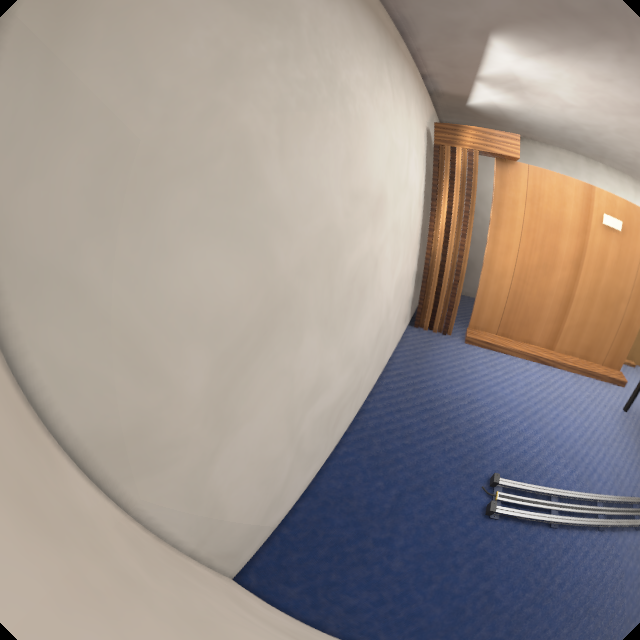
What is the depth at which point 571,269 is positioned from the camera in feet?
5.962

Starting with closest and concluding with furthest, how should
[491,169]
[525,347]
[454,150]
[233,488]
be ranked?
1. [233,488]
2. [454,150]
3. [525,347]
4. [491,169]

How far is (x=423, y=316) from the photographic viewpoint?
2770 millimetres

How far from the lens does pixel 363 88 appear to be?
29.75 inches

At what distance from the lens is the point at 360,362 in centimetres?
149.2

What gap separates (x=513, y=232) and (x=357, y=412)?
7.441 feet

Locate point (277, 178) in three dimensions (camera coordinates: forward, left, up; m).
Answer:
(0.540, 0.097, 0.322)

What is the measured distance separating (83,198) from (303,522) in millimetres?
1455

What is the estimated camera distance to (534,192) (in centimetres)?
176.7

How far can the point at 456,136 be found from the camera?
5.967 feet

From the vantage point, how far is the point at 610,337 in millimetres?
1710

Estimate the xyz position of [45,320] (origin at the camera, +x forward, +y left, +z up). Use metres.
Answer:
(0.209, 0.351, -0.001)

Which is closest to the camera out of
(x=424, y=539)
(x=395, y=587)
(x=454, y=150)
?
(x=395, y=587)

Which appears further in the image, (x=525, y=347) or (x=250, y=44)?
(x=525, y=347)

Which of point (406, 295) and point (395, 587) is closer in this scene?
point (395, 587)

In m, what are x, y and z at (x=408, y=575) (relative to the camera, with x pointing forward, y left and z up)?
(0.763, -0.405, -1.169)

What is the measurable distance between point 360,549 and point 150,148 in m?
1.548

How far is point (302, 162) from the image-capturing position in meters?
0.599

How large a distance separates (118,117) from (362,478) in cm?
167.4

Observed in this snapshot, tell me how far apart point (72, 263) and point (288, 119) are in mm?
543

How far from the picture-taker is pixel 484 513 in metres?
0.981

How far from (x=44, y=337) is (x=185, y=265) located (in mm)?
260
